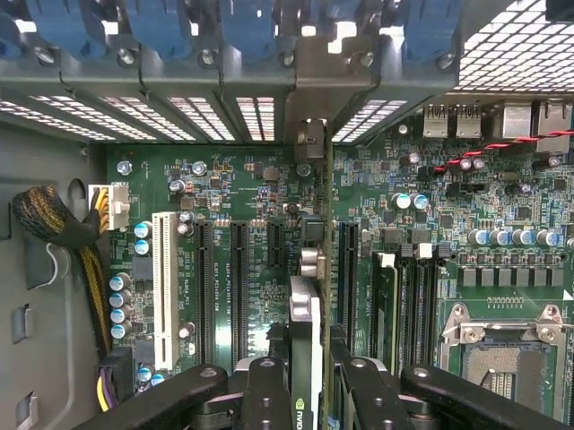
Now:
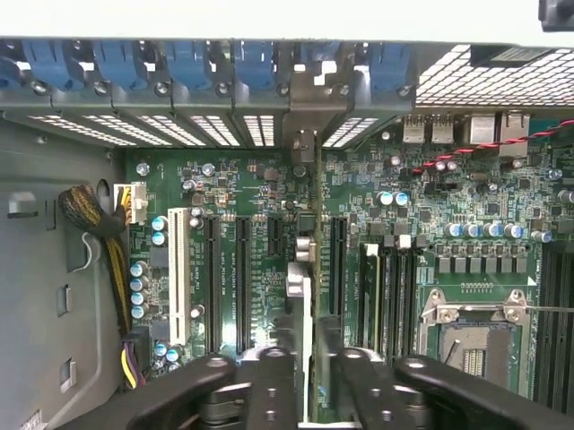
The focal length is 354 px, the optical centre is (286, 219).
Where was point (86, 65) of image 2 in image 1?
[24, 25]
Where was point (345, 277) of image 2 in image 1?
[356, 290]
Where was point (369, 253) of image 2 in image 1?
[384, 265]
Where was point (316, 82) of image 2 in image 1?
[330, 50]
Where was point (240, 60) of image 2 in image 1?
[229, 14]
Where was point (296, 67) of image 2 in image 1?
[304, 30]
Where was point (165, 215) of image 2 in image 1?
[150, 220]
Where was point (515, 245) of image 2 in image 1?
[549, 255]
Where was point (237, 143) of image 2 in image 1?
[231, 137]
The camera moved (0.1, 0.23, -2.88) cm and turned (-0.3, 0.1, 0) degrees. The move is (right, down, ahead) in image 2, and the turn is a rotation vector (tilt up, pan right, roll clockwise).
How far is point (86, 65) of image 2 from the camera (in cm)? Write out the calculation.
In image 1: (24, 25)
Lens distortion: small
Without the rotation = (24, 25) rotated by (0.3, -0.1, 0) degrees = (22, 22)
Parallax in x = 22 - 86 = -64 px
Pixels from centre = 22 - 286 = -264 px
Depth = (focal length × move right - pixels from centre × move ahead) / parallax = (354 × 0.1 - (-264) × (-2.88)) / (-64) = (35.4 - 760.32) / (-64) = -724.92 / (-64) = 11.3 cm
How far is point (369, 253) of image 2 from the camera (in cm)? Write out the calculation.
In image 1: (384, 265)
Lens distortion: small
Without the rotation = (384, 265) rotated by (0.3, -0.1, 0) degrees = (383, 263)
Parallax in x = 383 - 369 = 14 px
Pixels from centre = 383 - 286 = 97 px
Depth = (focal length × move right - pixels from centre × move ahead) / parallax = (354 × 0.1 - 97 × (-2.88)) / 14 = (35.4 - (-279.36)) / 14 = 314.76 / 14 = 22.5 cm
